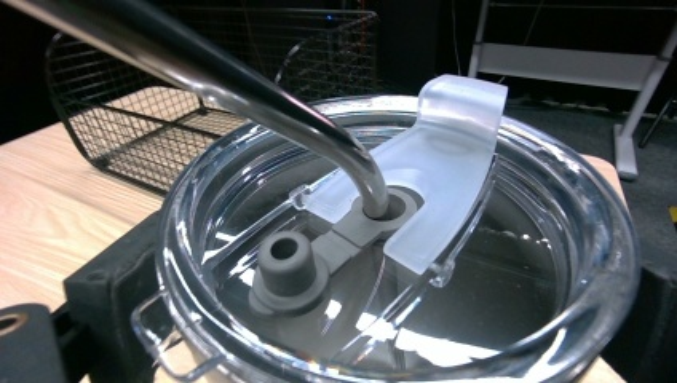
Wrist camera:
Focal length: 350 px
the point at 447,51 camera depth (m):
1.89
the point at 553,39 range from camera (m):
1.69
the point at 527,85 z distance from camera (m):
2.02
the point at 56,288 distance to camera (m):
0.29
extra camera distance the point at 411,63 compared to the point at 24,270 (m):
1.55
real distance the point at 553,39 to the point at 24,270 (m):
2.10
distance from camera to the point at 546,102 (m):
2.00
